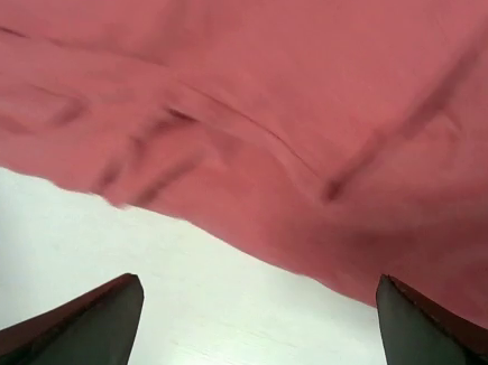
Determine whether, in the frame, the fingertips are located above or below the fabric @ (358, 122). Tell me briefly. The fingertips appear below the fabric @ (358, 122) in the frame.
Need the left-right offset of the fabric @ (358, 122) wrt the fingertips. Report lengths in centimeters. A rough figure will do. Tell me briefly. Close to 5 cm to the right.
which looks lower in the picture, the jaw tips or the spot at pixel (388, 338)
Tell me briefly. In the picture, the spot at pixel (388, 338) appears lower than the jaw tips.
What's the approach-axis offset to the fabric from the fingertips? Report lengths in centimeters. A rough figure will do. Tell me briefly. Roughly 10 cm ahead of the tips.
